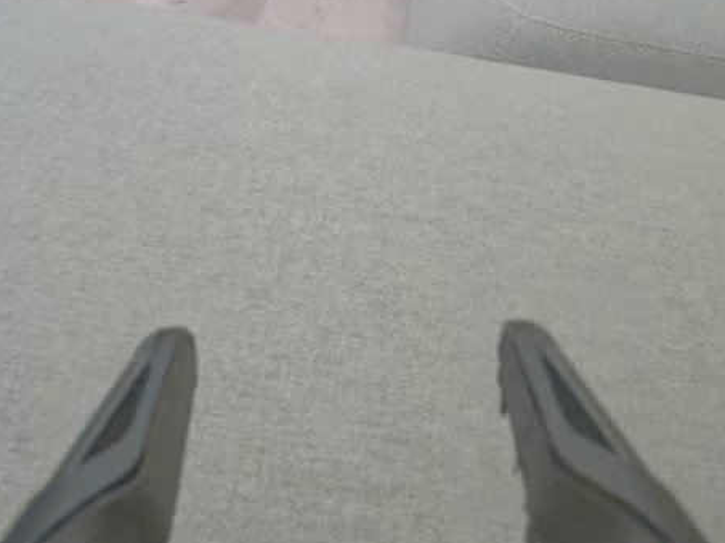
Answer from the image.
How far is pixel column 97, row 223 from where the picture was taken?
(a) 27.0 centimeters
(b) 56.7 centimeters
(a)
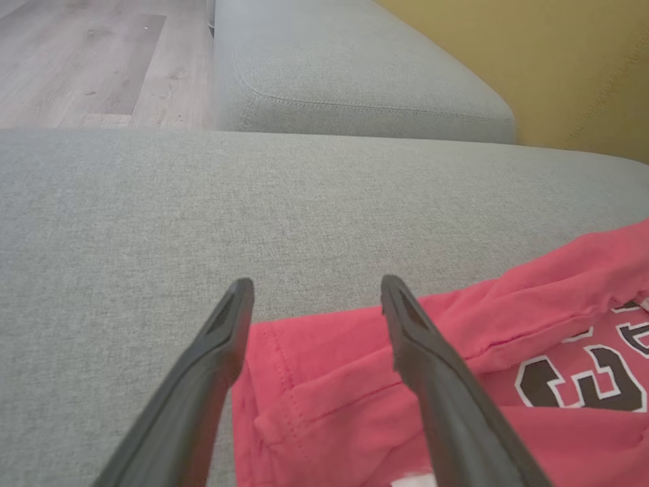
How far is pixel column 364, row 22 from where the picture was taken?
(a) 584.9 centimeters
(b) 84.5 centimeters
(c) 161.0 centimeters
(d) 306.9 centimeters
(b)
